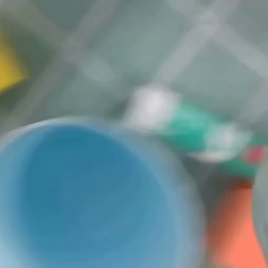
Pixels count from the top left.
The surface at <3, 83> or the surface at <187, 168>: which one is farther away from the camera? surface at <187, 168>
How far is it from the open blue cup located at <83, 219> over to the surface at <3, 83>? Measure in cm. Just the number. 7.5
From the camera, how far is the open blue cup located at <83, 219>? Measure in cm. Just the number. 29.5
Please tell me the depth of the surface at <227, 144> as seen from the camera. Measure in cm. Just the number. 28.2
